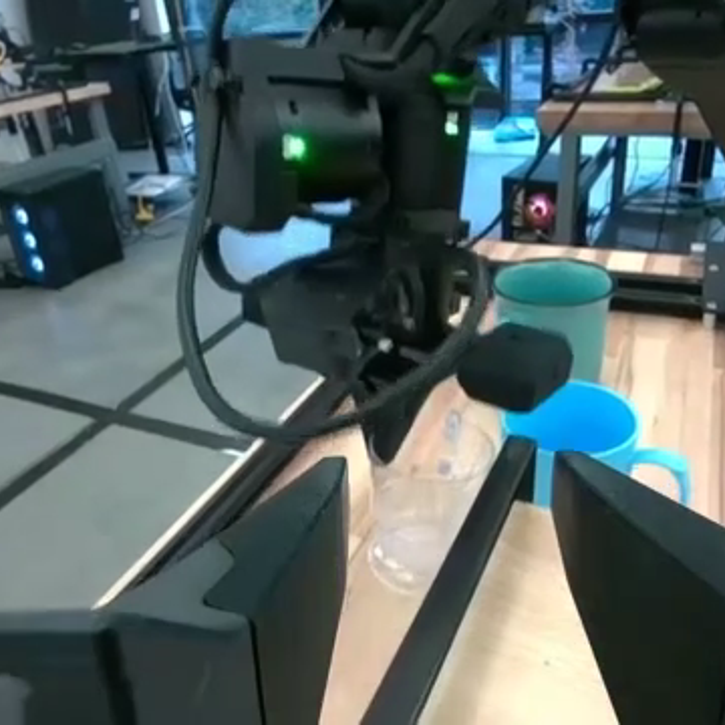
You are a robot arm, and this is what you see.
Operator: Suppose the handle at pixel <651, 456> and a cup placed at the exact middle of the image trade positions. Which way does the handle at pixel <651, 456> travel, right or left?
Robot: Left.
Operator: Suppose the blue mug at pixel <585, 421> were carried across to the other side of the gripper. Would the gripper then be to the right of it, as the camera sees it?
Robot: Yes.
